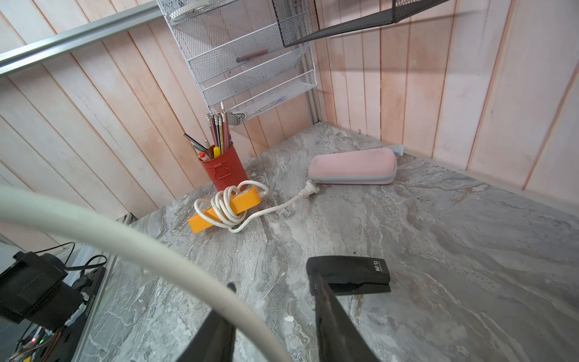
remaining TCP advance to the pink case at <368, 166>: 0.303 metres
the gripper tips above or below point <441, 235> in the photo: Below
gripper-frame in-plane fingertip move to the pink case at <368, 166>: 0.175 metres to the right; 0.069 metres down
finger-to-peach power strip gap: 0.328 metres
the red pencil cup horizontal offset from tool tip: 0.137 metres to the left
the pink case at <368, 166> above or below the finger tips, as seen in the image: Above
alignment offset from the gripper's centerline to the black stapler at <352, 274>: 0.091 metres to the right; 0.123 metres down
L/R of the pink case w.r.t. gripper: Right
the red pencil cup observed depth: 0.500 metres
